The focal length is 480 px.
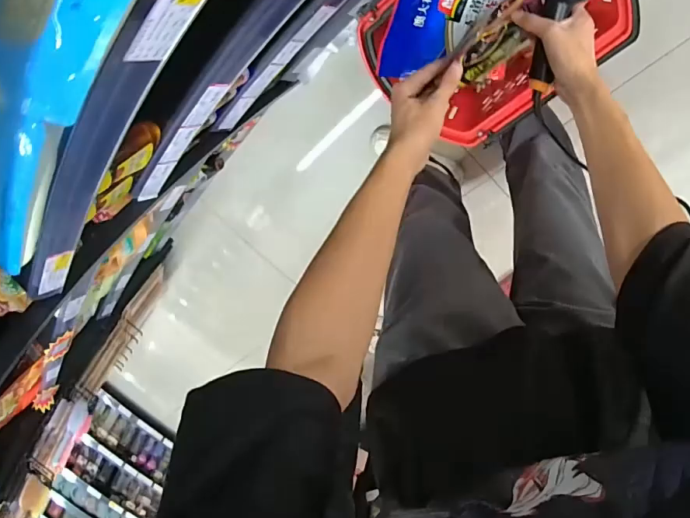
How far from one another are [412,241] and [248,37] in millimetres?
469

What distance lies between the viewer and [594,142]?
1.333 ft

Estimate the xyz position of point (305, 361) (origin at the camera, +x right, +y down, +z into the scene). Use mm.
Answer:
(-34, 82, 378)

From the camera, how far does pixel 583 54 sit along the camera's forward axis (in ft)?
1.380

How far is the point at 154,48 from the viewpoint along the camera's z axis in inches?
11.35

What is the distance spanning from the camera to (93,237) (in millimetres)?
641

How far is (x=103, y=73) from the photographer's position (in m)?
0.278

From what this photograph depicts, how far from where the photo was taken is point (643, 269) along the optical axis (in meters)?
0.335

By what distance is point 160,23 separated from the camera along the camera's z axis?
0.268 metres

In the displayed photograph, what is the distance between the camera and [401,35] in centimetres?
63.4

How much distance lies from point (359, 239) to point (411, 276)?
310 millimetres

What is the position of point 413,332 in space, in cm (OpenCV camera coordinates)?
(8.6, 9.3, 60.2)

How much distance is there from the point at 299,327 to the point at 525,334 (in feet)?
0.897

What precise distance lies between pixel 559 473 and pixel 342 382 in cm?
18.2

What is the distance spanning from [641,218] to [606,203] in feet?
0.145

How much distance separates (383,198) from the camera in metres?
0.467

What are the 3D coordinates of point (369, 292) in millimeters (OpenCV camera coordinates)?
(22, 30, 437)
